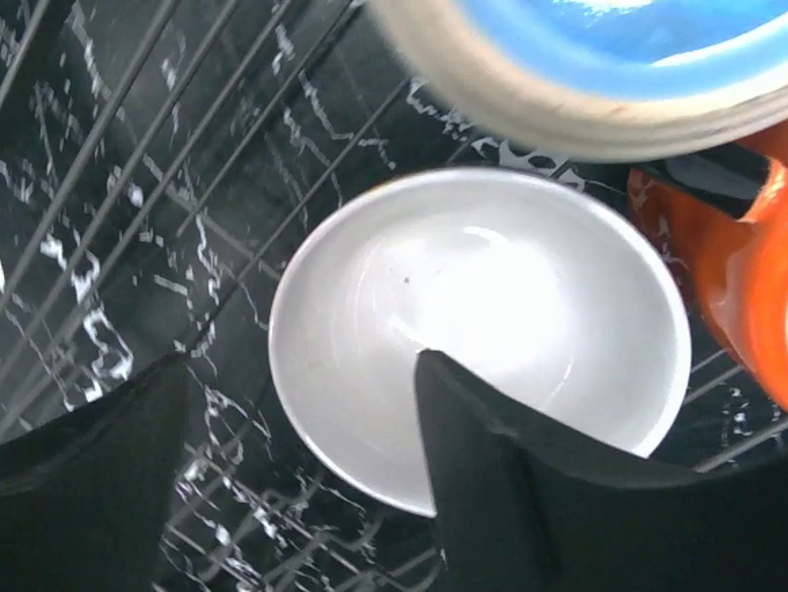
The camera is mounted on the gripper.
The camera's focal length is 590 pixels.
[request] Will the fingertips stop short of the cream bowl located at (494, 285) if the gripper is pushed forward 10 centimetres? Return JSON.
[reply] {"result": false}
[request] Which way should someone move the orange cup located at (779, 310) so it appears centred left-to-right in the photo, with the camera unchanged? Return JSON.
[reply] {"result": "left"}
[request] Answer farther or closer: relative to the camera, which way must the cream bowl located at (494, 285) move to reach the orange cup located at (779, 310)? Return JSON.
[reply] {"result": "closer"}
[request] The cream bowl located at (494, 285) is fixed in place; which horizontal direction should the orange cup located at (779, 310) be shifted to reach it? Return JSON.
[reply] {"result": "left"}
